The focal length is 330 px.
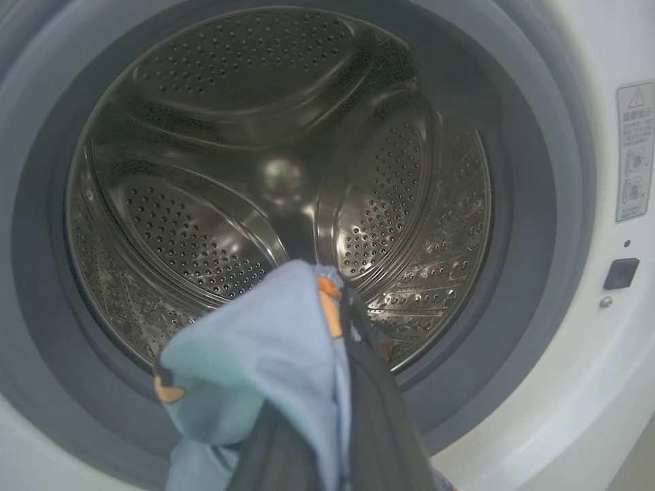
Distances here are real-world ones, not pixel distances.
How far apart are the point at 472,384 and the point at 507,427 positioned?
0.128 feet

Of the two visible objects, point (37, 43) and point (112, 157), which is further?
point (112, 157)

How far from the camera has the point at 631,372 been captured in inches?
8.99

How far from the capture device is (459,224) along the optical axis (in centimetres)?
48.5

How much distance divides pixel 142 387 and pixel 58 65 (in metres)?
0.204

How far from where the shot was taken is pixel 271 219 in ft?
1.709

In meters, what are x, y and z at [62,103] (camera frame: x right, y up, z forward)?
(-0.101, 0.054, 0.131)

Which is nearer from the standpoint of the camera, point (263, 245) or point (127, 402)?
point (127, 402)

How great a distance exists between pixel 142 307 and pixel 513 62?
0.476 meters

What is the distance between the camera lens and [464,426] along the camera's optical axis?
0.233 meters

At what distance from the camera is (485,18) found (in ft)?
0.461

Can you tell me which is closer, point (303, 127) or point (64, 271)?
point (64, 271)

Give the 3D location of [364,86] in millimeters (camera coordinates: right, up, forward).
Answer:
(51, 226, 484)

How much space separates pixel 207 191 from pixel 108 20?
39.0 centimetres

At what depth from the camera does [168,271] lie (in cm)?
52.9

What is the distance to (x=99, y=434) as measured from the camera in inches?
7.08

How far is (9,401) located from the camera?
16.2cm
